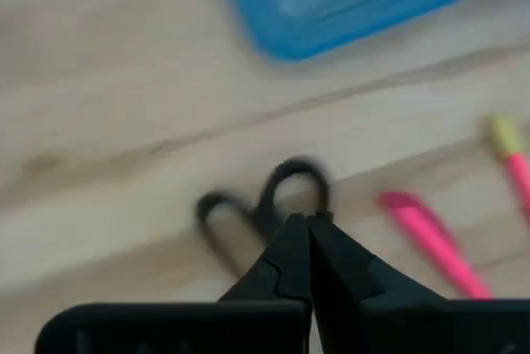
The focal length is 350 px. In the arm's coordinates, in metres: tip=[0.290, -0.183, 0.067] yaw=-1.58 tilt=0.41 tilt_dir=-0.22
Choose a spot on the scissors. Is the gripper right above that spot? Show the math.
Scissors: pixel (265, 205)
Going straight down, the gripper lands at: (277, 207)
Error right in the picture ≈ -0.006 m
Error up in the picture ≈ 0.002 m
Picture right, in the arm's axes = (cos(yaw), sin(yaw)) = (cos(-1.58), sin(-1.58)) = (-0.009, -1.000)
Picture up, in the arm's axes = (-sin(yaw), cos(yaw)) = (1.000, -0.009)
Move = error right × picture right + error up × picture up = -0.006 × (-0.009, -1.000) + 0.002 × (1.000, -0.009) = (0.002, 0.006) m
Target = tip + move = (0.290, -0.183) + (0.002, 0.006) = (0.292, -0.177) m
Distance to move = √(0.002² + 0.006²) = 0.006 m
Lined up (within 0.02 m)? 0.006 < 0.02, so yes
